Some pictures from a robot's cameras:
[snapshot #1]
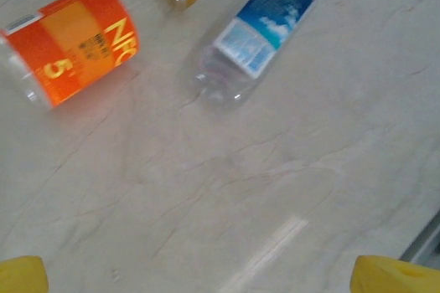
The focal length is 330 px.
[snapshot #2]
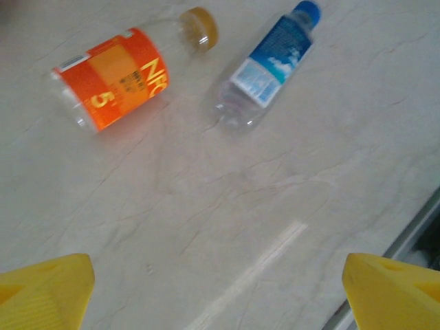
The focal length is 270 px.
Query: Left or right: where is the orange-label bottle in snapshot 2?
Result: Left.
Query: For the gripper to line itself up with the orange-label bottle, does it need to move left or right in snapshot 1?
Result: Left.
